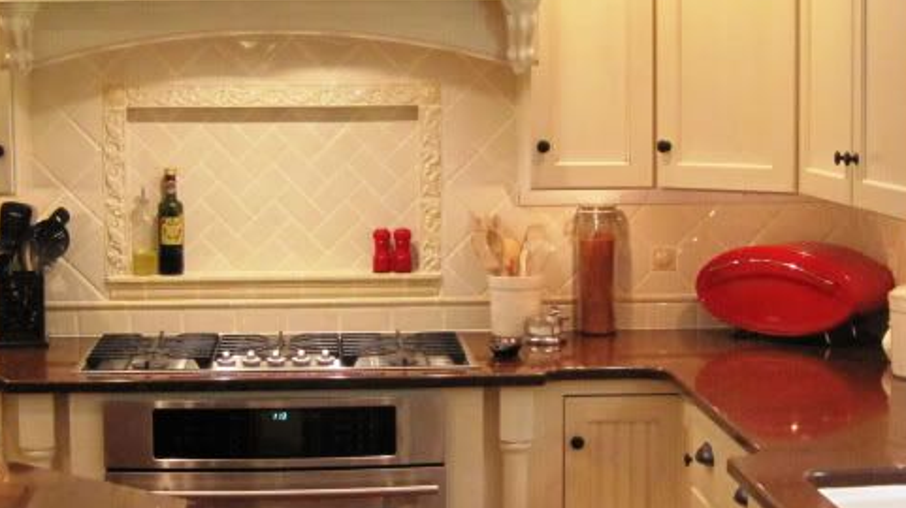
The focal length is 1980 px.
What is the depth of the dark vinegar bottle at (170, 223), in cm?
491.8
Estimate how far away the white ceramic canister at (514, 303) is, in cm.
478.1
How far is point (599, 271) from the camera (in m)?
4.914
